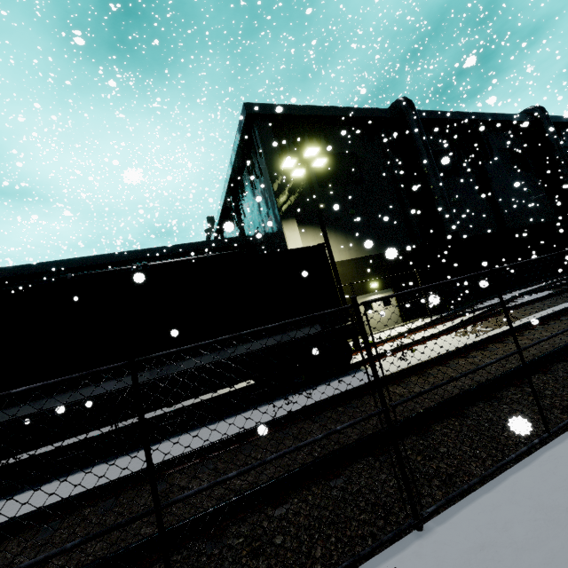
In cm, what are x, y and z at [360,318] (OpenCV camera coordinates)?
(77, 34, 284)

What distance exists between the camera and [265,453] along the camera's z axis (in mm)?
4680

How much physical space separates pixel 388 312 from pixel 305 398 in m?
13.5

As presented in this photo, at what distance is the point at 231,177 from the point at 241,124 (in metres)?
5.92

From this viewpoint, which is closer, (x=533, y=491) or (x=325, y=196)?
(x=533, y=491)

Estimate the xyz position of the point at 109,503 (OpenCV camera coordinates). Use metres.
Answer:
(-2.61, 3.29, 4.25)

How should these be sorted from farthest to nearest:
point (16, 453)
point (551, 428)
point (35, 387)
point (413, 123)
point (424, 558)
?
point (413, 123), point (16, 453), point (551, 428), point (424, 558), point (35, 387)

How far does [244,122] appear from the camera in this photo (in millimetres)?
18188

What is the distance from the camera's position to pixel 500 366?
5.87 m

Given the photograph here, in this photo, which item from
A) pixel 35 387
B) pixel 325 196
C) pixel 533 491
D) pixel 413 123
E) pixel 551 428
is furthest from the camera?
pixel 413 123

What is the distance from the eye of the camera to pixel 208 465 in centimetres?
471

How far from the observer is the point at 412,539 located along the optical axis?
8.26 ft

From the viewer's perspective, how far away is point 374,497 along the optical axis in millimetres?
3033

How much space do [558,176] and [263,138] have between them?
1133 inches

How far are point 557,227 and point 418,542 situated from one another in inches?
1421

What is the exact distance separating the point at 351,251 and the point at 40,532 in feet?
58.8

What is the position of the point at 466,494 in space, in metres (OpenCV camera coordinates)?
(1.83, 2.11, 2.85)

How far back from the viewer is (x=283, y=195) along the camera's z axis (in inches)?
695

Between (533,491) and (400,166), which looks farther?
(400,166)

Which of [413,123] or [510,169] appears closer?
[413,123]

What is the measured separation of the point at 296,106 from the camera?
61.7 feet

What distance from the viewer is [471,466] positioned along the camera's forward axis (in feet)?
10.5

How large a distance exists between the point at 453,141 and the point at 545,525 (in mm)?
29502
